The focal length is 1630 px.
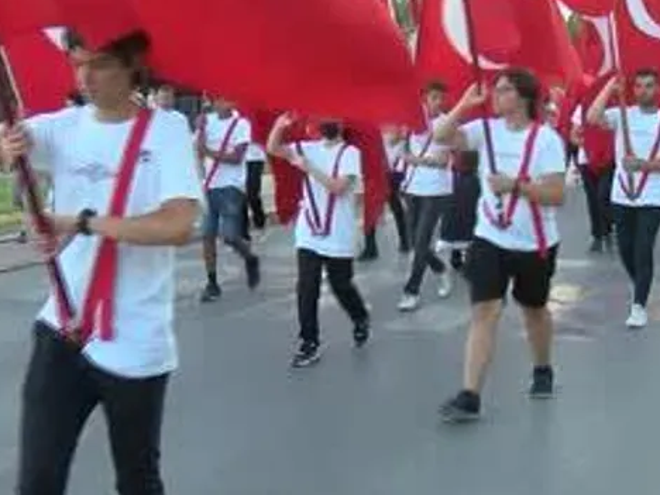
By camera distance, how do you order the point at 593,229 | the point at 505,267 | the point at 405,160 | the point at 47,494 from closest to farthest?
the point at 47,494 < the point at 505,267 < the point at 405,160 < the point at 593,229

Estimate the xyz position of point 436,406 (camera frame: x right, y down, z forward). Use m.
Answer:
(0.54, 0.81, 8.24)

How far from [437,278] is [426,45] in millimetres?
4356

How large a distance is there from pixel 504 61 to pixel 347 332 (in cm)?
302

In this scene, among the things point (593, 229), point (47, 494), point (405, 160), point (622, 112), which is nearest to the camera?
point (47, 494)

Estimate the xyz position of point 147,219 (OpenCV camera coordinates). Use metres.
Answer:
(-0.49, -0.08, 4.39)

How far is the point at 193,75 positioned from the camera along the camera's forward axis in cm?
478

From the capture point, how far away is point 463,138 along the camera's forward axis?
830 cm

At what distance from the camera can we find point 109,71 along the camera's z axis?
4.42m

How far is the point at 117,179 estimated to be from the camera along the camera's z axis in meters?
4.45

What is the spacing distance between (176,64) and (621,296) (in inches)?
320

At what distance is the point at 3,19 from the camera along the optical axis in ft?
13.9

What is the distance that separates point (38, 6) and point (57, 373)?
99 cm

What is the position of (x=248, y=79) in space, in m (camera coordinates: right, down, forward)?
(-0.24, -0.50, 4.88)

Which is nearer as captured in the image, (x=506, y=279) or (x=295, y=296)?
(x=506, y=279)

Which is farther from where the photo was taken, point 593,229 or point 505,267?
point 593,229

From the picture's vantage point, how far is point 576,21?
2006 cm

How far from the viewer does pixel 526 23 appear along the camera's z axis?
844cm

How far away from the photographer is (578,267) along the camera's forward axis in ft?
47.3

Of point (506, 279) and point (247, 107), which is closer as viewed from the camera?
point (247, 107)

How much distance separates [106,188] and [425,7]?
5.25m

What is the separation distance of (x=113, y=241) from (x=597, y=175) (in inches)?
453

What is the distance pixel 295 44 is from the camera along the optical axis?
16.3ft
